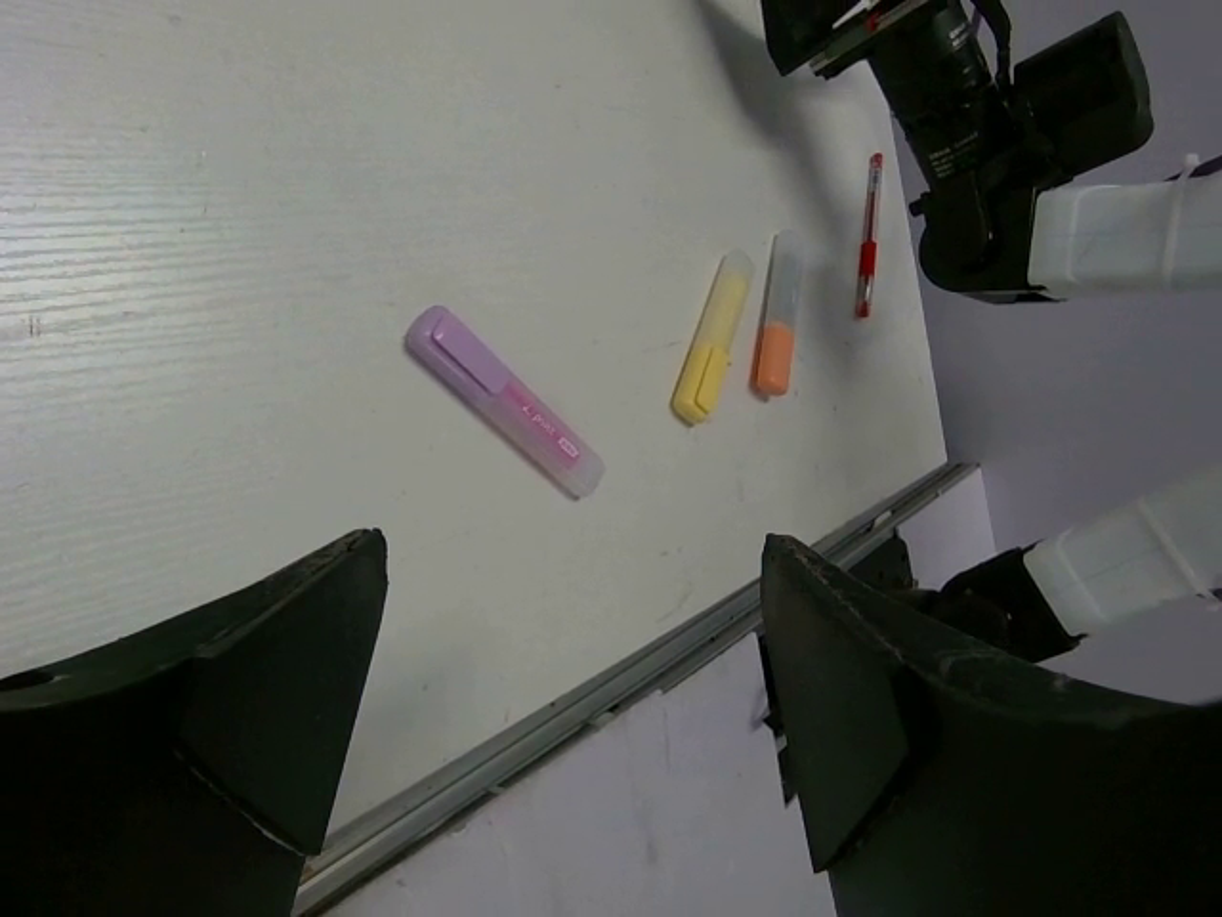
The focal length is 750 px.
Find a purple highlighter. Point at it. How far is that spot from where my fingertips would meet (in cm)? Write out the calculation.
Where the fingertips would meet: pixel (569, 550), depth ~ 14.9 cm
Purple highlighter: pixel (443, 342), depth ~ 31.3 cm
Ahead = object depth - fingertip depth = 31.3 - 14.9 = 16.4 cm
Right of the fingertips ~ -5.8 cm
Down from the fingertips ~ -6.8 cm
Distance = sqrt(ahead**2 + right**2 + down**2) = sqrt(16.4**2 + (-5.8)**2 + (-6.8)**2) = 18.7 cm
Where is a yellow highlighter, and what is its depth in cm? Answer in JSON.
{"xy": [697, 390], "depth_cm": 42.8}
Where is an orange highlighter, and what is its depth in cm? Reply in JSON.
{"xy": [774, 354], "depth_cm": 47.9}
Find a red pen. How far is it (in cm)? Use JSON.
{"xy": [867, 262], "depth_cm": 59.0}
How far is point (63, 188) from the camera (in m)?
0.238
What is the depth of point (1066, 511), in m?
0.682
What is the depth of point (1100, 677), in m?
0.695
